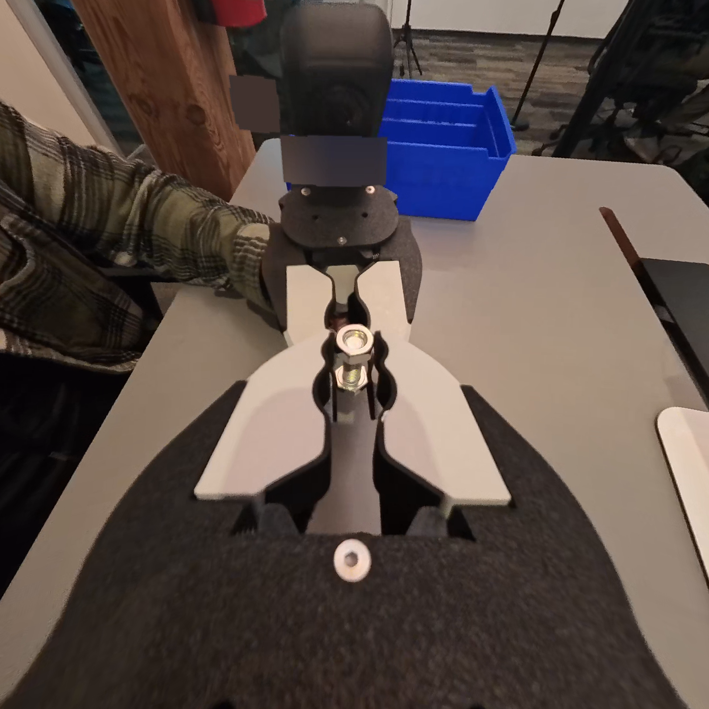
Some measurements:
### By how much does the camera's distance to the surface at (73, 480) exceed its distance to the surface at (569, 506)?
19.0 cm

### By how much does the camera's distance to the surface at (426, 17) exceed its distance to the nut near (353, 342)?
334.1 cm

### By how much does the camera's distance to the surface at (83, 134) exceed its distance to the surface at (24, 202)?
139.2 cm

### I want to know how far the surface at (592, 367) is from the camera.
31.8 cm

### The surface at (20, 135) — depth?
27.0 cm

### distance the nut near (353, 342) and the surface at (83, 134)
247.4 cm

